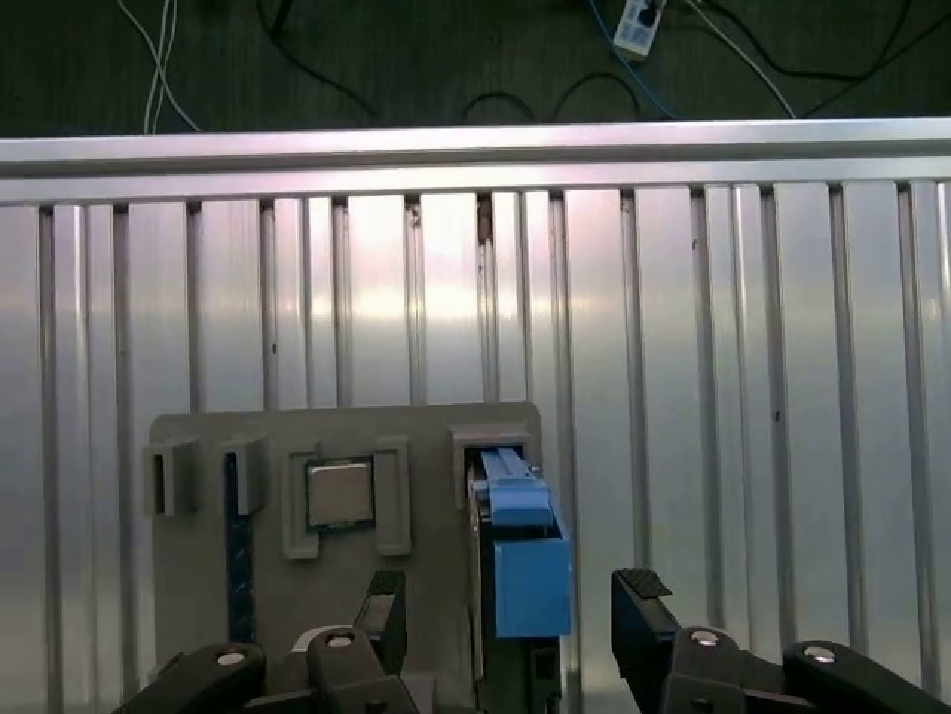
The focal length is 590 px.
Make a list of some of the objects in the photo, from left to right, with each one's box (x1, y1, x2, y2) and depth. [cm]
- square metal chip: [306, 461, 373, 528]; 30.2 cm
- blue plastic connector: [483, 449, 572, 638]; 16.2 cm

